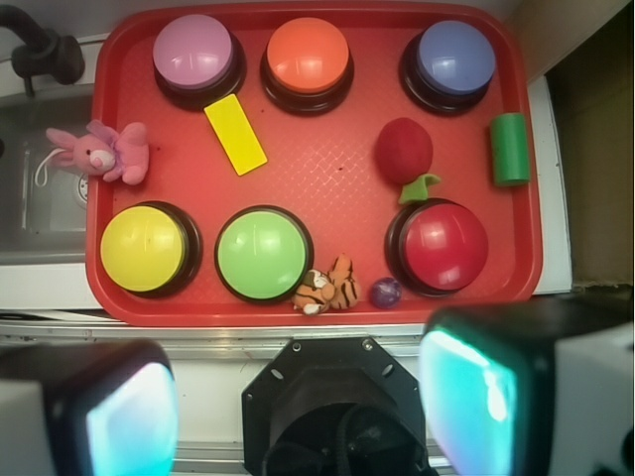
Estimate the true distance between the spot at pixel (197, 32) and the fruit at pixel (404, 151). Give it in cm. Roughly 21.0 centimeters.
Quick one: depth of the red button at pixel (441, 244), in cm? Roughly 26.5 centimeters.
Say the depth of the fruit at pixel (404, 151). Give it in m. Roughly 0.262 meters.
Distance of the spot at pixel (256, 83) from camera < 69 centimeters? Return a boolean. True
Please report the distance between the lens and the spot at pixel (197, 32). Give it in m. Roughly 0.281 meters.
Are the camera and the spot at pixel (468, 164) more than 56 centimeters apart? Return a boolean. False
